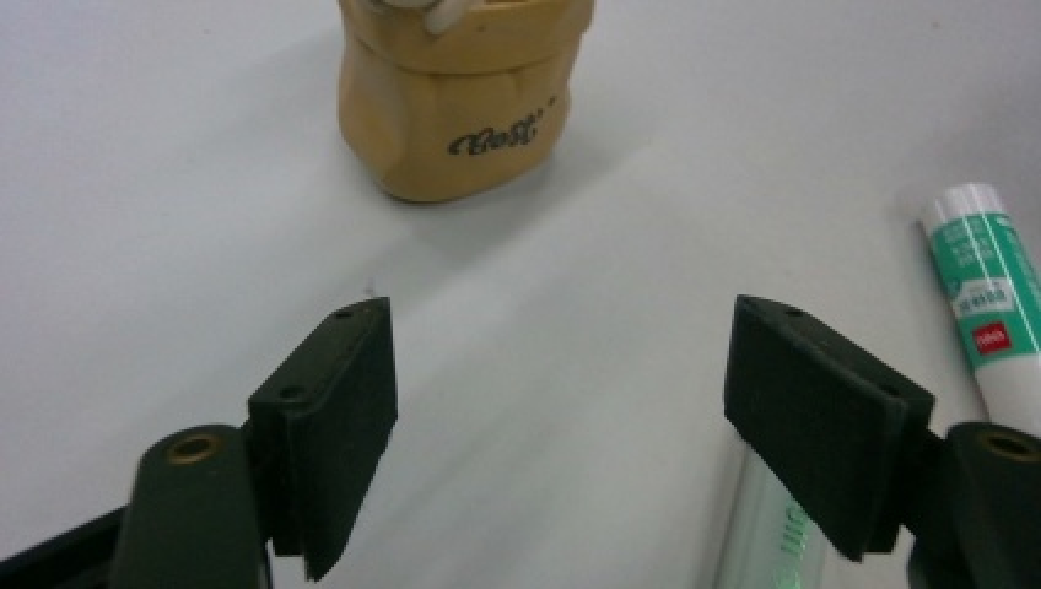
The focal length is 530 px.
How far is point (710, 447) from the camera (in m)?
0.17
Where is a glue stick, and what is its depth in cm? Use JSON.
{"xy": [988, 276], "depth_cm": 18.6}
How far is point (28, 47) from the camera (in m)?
0.21
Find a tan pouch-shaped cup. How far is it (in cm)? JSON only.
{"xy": [452, 96], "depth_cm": 15.5}
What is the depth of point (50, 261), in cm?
17.3
